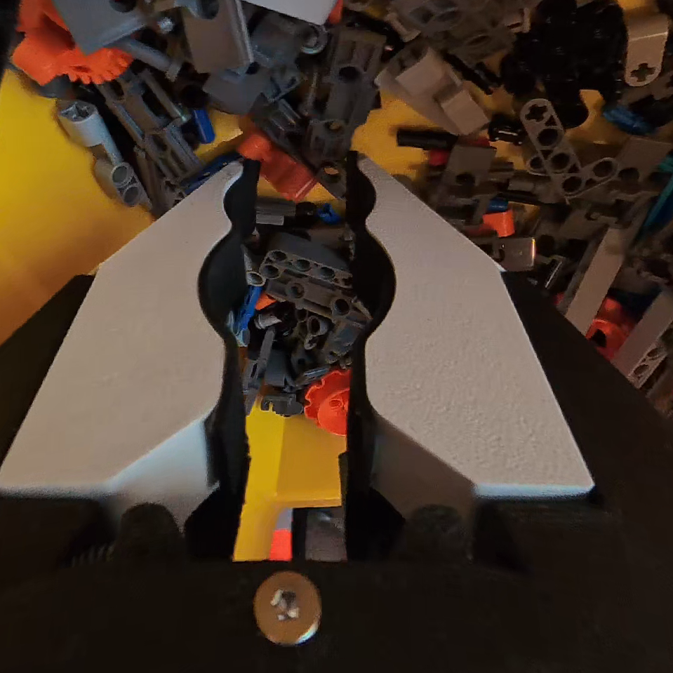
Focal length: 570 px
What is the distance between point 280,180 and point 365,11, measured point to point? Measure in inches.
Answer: Approx. 1.9 in.
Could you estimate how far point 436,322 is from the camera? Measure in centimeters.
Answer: Approx. 8.7 cm.
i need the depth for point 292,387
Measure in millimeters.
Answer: Approx. 239 mm.
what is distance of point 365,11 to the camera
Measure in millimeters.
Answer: Approx. 114 mm.
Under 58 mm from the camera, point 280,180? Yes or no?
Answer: No.
